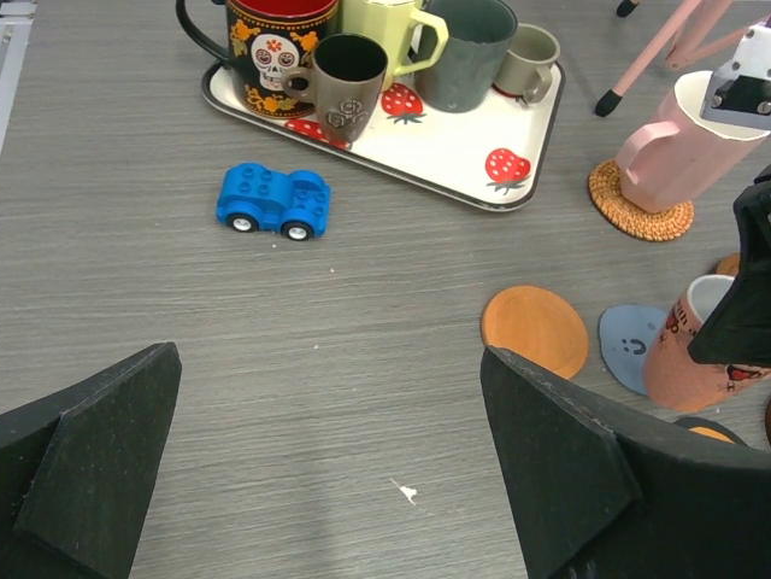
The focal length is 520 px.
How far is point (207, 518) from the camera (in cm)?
34.4
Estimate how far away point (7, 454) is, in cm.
7.2
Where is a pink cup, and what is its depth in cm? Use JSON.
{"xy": [684, 150], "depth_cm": 43.2}
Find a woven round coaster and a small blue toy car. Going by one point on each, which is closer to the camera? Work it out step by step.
Woven round coaster: at (663, 226), depth: about 50.7 cm
Small blue toy car: at (272, 202), depth: about 43.7 cm
Depths: 43.7 < 50.7
Closer: small blue toy car
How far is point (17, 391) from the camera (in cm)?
37.3
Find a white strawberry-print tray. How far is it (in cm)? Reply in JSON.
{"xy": [468, 156], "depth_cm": 53.2}
